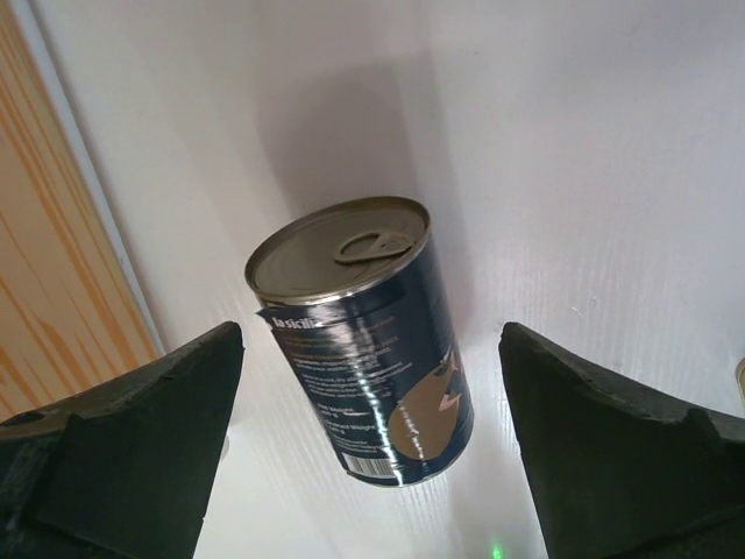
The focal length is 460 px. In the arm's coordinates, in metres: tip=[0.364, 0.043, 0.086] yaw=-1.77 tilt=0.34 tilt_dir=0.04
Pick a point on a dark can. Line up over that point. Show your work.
Dark can: pixel (345, 282)
Where the gripper would land: (373, 309)
Offset right in the image ≈ -0.011 m
Offset up in the image ≈ 0.007 m
Image right, in the arm's axes = (cos(yaw), sin(yaw)) = (cos(-1.77), sin(-1.77)) = (-0.198, -0.980)
Image up, in the arm's axes = (-sin(yaw), cos(yaw)) = (0.980, -0.198)
Move = offset right × image right + offset up × image up = -0.011 × (-0.198, -0.980) + 0.007 × (0.980, -0.198) = (0.009, 0.009) m
Target = tip + move = (0.364, 0.043) + (0.009, 0.009) = (0.373, 0.052) m
Length of the move = √(0.009² + 0.009²) = 0.013 m
Lined up to begin with (within 0.02 m)? 0.013 < 0.02, so yes
